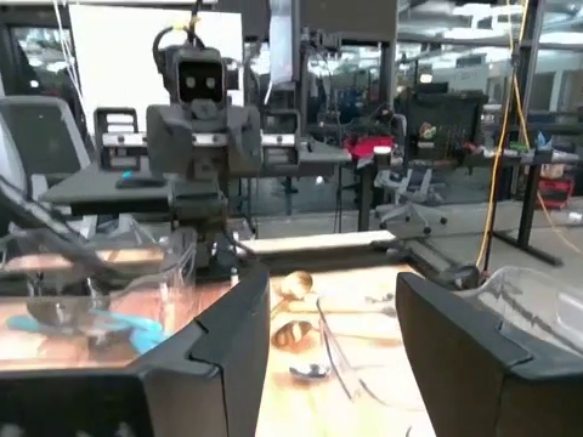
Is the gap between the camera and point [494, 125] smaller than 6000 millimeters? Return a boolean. true
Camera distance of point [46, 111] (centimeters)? That's 184.5 centimeters.
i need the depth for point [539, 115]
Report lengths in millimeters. Maybe 4008 millimeters.
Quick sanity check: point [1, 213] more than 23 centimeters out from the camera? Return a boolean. true
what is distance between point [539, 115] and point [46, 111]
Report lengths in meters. roughly 4.373 meters
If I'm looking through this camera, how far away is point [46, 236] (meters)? Roughly 0.577 meters from the viewpoint.
